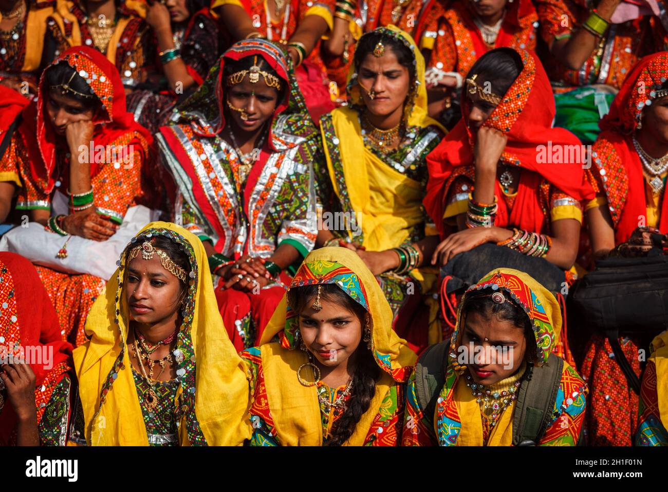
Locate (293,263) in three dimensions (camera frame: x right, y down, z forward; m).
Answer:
(-0.24, 0.10, 5.37)

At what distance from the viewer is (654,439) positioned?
3836 mm

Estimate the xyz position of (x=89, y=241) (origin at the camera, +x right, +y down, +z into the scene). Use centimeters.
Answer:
(-142, -3, 516)

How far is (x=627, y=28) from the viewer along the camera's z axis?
638 cm

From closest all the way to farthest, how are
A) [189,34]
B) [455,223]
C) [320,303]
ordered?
[320,303] < [455,223] < [189,34]

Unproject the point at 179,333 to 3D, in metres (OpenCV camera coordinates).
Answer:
(-0.72, 0.41, 4.15)

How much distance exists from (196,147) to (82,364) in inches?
74.3

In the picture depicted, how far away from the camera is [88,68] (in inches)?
216

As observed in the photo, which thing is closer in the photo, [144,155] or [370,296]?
[370,296]

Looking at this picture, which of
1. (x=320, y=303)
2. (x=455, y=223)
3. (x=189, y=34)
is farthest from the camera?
(x=189, y=34)

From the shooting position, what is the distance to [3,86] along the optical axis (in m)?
5.89

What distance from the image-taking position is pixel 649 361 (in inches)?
161

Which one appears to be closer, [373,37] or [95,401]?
[95,401]

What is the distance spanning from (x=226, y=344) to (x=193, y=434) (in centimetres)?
42

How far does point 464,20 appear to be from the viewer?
643cm

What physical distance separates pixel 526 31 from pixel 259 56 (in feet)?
6.76

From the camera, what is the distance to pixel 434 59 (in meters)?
6.41

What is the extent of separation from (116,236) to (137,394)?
1.44 metres

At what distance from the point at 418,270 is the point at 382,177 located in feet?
2.32

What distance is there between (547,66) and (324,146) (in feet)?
6.46

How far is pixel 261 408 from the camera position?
13.3 ft

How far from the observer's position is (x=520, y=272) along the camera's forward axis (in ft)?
13.2

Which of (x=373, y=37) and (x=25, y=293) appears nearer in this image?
(x=25, y=293)
